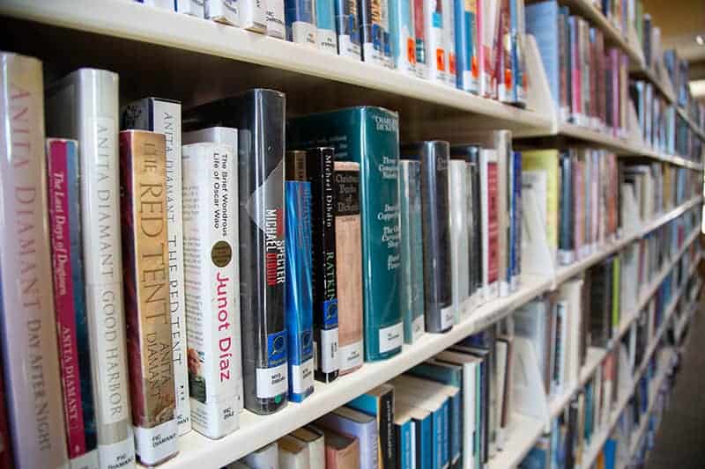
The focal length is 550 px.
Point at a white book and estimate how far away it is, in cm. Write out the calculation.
Location: (211, 285)
Endpoints: (209, 142), (214, 436)
Apparent span = √((214 - 209)² + (436 - 142)²) = 294 px
Actual span ≈ 20.5 cm
Depth = focal length · actual span / apparent span = 550 · 20.5 / 294 = 38.4 cm
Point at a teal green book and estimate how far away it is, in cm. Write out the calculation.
Location: (376, 208)
Endpoints: (348, 108), (394, 355)
Apparent span = √((394 - 348)² + (355 - 108)²) = 251 px
Actual span ≈ 22.9 cm
Depth = focal length · actual span / apparent span = 550 · 22.9 / 251 = 50.2 cm
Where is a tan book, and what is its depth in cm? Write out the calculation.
Location: (146, 294)
Endpoints: (141, 130), (157, 463)
Apparent span = √((157 - 141)² + (463 - 130)²) = 333 px
Actual span ≈ 21.2 cm
Depth = focal length · actual span / apparent span = 550 · 21.2 / 333 = 35.0 cm
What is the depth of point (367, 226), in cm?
49.2
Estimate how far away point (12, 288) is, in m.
0.30
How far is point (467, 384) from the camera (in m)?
0.67
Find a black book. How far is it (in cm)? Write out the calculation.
Location: (257, 237)
Endpoints: (247, 91), (270, 411)
Apparent span = √((270 - 247)² + (411 - 91)²) = 321 px
Actual span ≈ 23.7 cm
Depth = focal length · actual span / apparent span = 550 · 23.7 / 321 = 40.6 cm
